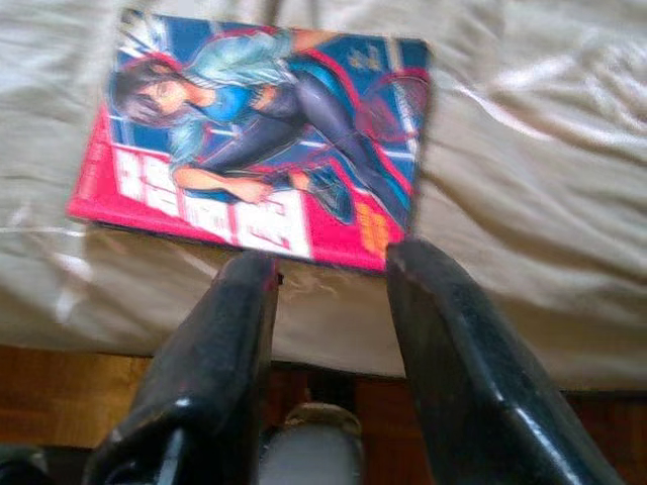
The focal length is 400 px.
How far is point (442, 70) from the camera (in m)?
0.264
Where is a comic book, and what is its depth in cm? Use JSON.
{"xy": [268, 138], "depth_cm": 25.4}
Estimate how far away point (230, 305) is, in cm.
6.7
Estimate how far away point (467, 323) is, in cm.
6.2
